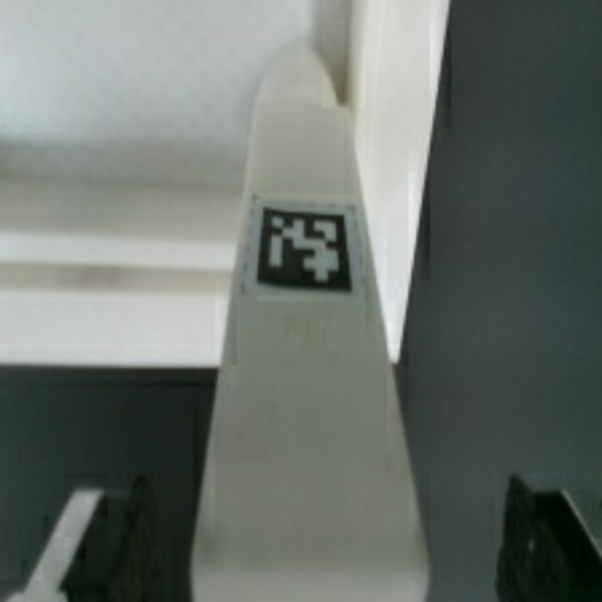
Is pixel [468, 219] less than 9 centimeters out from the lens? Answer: No
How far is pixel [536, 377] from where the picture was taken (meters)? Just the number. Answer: 0.232
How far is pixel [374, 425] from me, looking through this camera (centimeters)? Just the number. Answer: 7.3
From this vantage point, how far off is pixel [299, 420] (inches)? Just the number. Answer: 2.8
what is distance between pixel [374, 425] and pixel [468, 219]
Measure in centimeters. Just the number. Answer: 14.4
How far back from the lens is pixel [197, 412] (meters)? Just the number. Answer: 0.227
